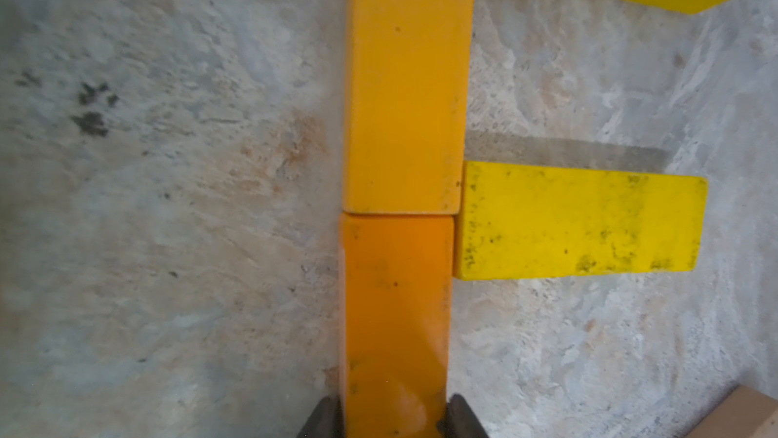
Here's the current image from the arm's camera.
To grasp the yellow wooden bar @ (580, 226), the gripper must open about 28 mm.
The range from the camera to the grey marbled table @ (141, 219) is 75 mm.
